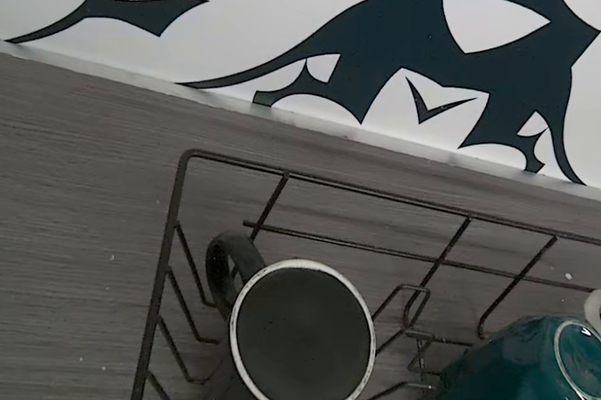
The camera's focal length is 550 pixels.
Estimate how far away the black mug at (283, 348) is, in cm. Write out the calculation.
True span ≈ 8.1 cm
Opposite edges: (222, 348), (375, 349)
Span in pixels = √((375 − 222)² + (349 − 348)²) = 153 px
Distance from the camera = focal length × true span ÷ span in pixels = 550 × 8.1 ÷ 153 = 29.1 cm
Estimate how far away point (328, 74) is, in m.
0.554
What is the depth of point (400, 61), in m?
0.550
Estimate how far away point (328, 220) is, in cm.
49.8
